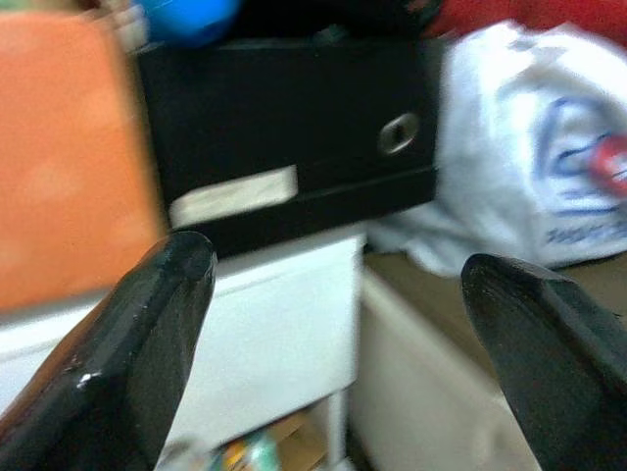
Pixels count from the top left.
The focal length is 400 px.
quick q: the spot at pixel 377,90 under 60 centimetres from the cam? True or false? true
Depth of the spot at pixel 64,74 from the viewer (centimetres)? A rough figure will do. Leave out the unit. 19
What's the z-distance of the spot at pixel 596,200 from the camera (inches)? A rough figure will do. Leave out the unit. 14
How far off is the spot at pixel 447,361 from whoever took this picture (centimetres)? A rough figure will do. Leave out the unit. 26
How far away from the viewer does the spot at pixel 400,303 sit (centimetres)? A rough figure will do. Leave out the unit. 32
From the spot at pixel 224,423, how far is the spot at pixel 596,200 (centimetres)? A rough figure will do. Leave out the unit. 38
